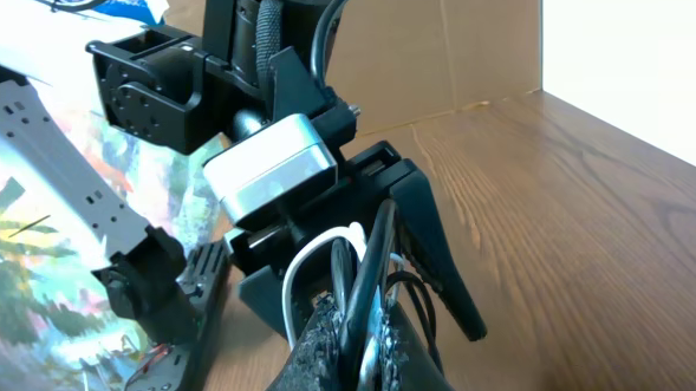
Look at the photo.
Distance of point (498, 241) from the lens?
20.8 in
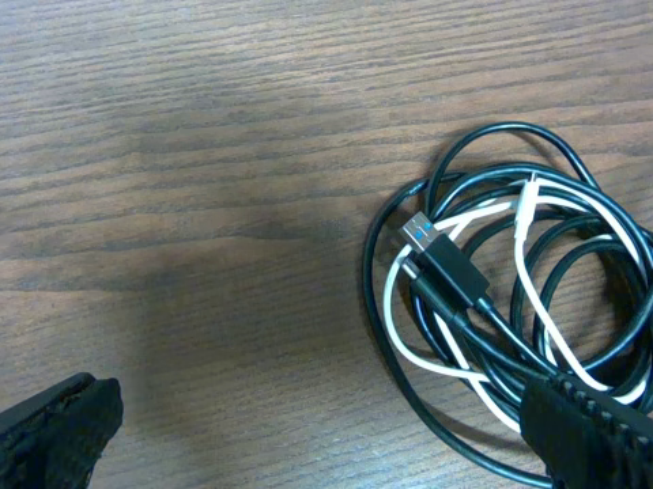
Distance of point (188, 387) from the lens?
7.2 in
